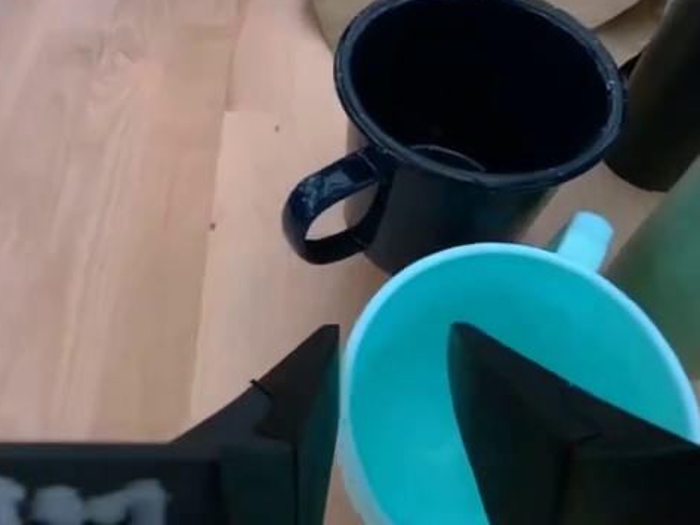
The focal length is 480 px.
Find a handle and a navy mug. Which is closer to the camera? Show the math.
Handle: at (579, 243), depth ≈ 14.5 cm
Navy mug: at (481, 87), depth ≈ 21.5 cm
Depths: 14.5 < 21.5
Closer: handle
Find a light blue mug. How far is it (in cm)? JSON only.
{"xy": [530, 293], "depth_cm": 13.5}
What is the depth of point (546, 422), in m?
0.062
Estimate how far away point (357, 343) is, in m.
0.116
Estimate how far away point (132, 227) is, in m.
0.284
